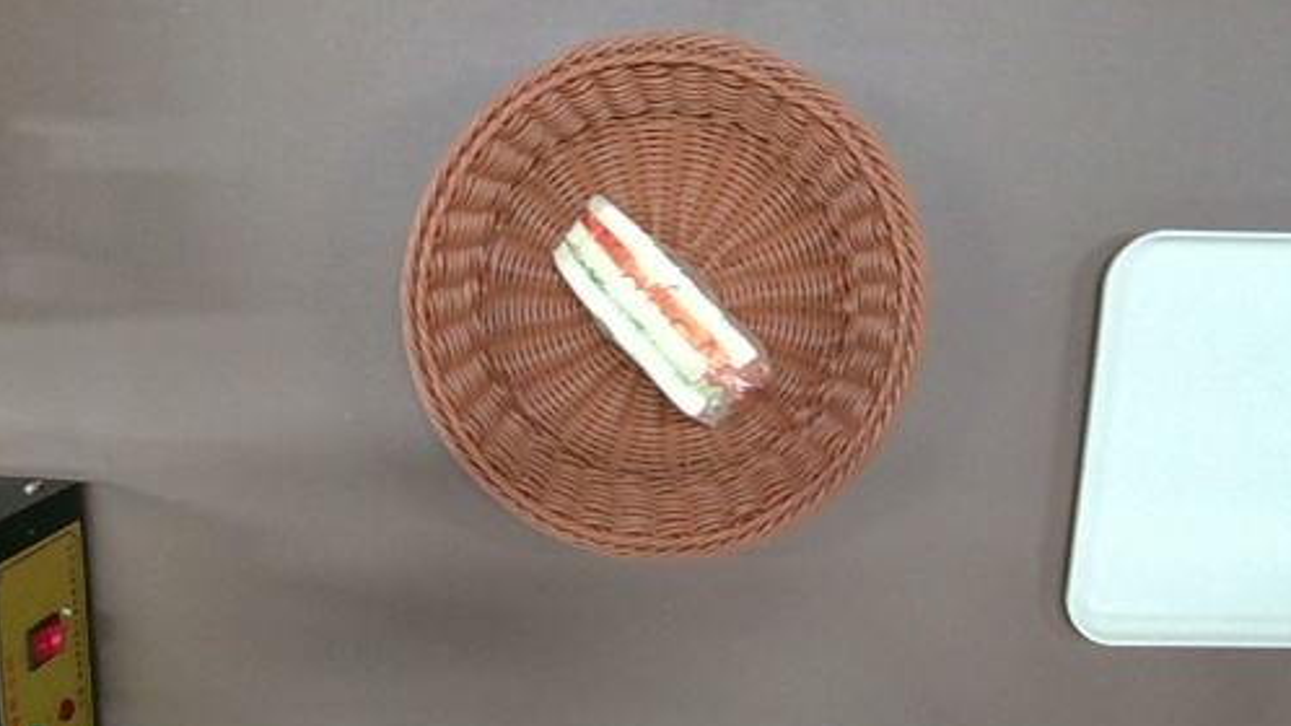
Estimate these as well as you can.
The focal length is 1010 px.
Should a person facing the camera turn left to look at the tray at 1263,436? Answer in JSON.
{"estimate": "yes"}
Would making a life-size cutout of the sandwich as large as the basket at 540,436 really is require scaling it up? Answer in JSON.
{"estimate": "yes"}
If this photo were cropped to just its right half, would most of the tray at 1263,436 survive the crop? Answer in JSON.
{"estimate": "yes"}
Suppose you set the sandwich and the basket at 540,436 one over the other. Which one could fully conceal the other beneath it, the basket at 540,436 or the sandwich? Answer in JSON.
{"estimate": "the basket"}
